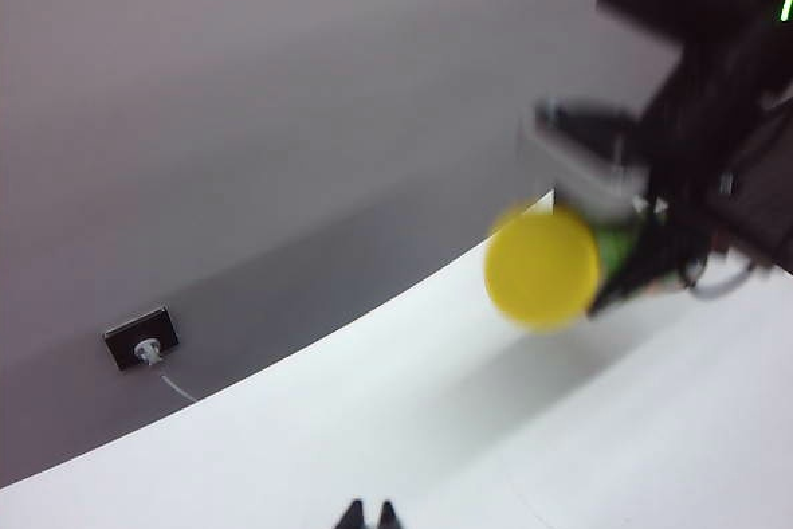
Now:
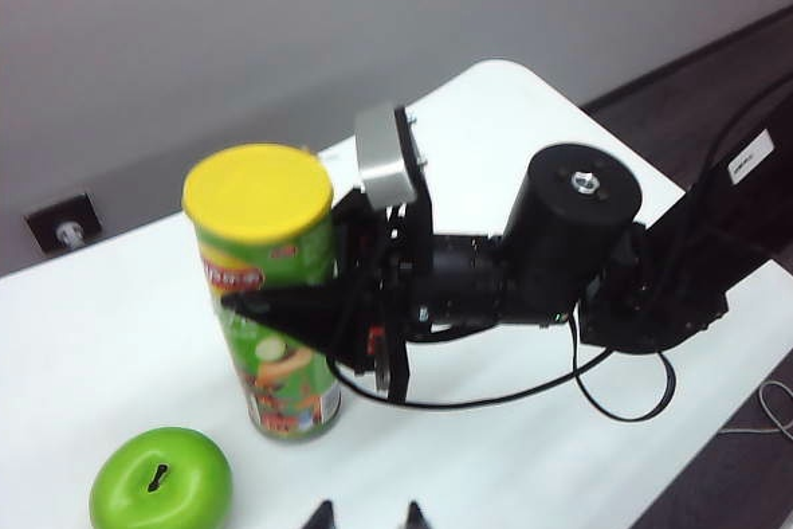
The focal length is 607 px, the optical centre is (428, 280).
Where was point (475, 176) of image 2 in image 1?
hidden
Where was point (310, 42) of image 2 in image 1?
[387, 144]
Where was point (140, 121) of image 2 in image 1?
[221, 235]
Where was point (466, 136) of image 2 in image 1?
hidden
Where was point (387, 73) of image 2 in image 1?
[459, 166]
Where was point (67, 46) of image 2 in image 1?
[155, 169]
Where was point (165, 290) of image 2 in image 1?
[276, 452]
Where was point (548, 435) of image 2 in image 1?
out of view
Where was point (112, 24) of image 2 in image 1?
[199, 145]
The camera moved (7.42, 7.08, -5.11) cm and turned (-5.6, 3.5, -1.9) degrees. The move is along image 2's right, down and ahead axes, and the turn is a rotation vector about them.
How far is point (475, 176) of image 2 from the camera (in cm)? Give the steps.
Match in image 1: hidden, so can't triangulate
Depth ~ 63.2 cm
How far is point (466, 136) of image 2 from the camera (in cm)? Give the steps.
Match in image 1: hidden, so can't triangulate
Depth ~ 66.6 cm
